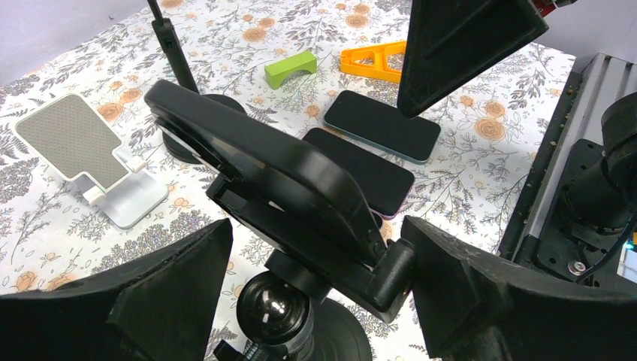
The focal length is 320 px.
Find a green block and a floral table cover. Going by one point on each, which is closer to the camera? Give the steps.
Green block: pixel (301, 62), depth ≈ 47.3 cm
Floral table cover: pixel (62, 244), depth ≈ 34.9 cm
Compare the depths: 34.9 < 47.3
Closer to the camera: floral table cover
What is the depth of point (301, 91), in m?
0.48
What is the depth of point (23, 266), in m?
0.34
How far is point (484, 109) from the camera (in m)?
0.45
